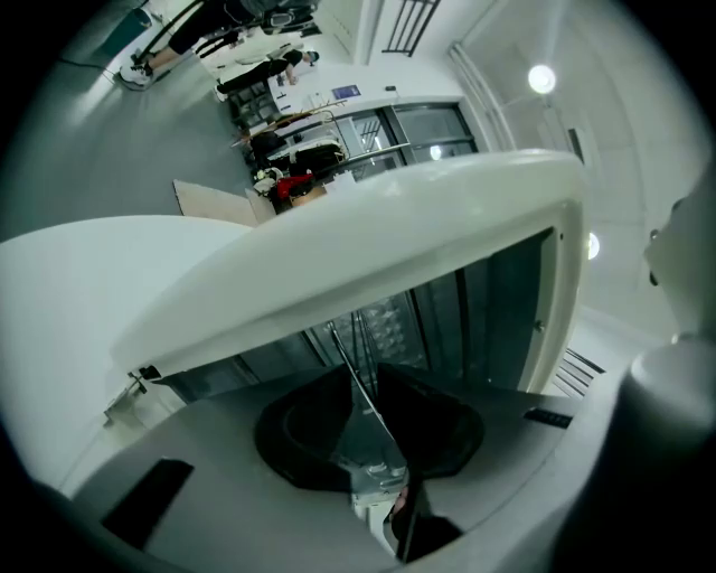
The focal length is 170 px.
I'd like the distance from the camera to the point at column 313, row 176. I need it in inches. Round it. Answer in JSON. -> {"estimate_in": 95}
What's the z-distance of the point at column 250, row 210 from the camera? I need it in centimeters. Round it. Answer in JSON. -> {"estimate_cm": 177}
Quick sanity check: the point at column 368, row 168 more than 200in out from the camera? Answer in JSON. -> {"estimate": false}
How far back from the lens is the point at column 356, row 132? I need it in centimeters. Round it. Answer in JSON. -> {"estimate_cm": 237}
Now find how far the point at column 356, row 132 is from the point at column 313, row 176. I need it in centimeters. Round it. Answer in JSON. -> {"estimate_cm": 115}
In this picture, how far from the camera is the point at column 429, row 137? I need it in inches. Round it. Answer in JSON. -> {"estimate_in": 101}
